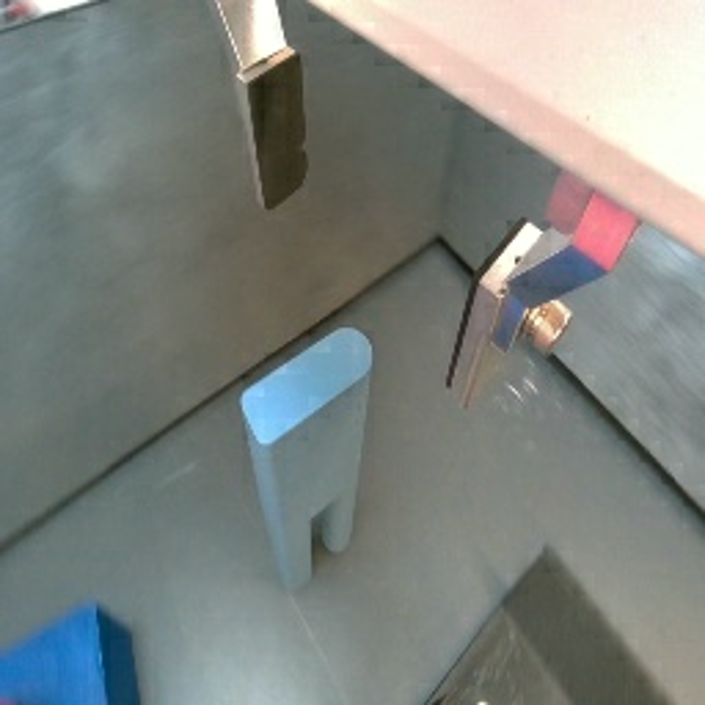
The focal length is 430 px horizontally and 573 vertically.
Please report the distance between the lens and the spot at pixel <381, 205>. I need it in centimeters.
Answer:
38.0 cm
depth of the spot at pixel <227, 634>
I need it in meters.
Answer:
0.256 m
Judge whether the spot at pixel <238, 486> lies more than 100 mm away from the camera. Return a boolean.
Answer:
True
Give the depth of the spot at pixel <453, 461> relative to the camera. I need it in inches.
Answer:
12.4 in
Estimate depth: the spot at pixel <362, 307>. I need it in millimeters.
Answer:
380 mm
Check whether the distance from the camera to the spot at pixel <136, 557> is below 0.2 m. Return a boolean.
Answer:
False
